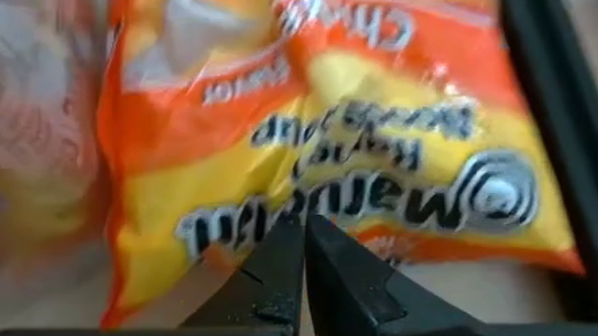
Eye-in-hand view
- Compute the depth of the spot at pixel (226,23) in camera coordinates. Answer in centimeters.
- 11.5 centimeters
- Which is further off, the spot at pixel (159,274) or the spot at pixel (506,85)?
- The spot at pixel (506,85)
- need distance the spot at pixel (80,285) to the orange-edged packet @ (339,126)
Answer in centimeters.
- 8.9 centimeters
